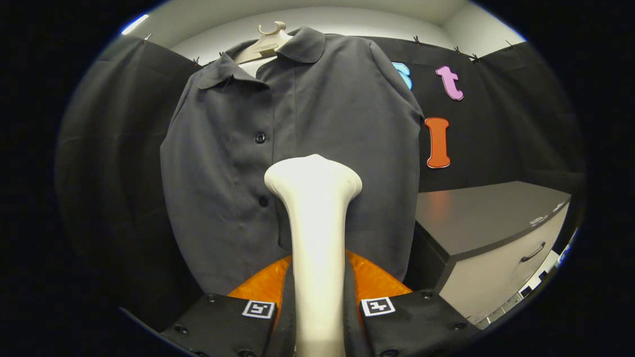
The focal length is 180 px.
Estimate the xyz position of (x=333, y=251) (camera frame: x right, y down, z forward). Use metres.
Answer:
(0.011, 0.056, 0.114)

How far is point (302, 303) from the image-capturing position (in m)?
0.088

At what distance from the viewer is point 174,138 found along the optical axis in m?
0.249

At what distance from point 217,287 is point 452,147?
1217 millimetres

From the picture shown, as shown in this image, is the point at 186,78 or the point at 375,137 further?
the point at 186,78

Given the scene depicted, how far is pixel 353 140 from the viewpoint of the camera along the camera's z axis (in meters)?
0.231

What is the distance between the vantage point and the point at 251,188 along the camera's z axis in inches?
9.45

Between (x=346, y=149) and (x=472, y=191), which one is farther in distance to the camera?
(x=472, y=191)

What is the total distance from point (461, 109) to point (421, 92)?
0.297 m

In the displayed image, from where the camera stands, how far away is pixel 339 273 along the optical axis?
0.104 m

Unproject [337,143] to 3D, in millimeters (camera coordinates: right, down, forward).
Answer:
(26, -51, 234)

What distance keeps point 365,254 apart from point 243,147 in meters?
0.239

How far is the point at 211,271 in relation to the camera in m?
0.238

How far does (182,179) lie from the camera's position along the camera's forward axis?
0.805ft

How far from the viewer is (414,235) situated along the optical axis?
0.817 feet

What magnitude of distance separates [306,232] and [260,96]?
241 mm

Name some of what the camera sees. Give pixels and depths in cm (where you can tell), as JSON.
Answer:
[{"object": "dark grey buttoned shirt", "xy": [315, 138], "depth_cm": 23.9}, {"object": "pale wooden hanger", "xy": [265, 42]}, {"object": "grey-topped cabinet", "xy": [483, 217]}, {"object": "drawer handle", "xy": [534, 252]}, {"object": "garment steamer", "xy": [315, 234], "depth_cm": 12.0}]

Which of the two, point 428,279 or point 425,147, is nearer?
point 428,279
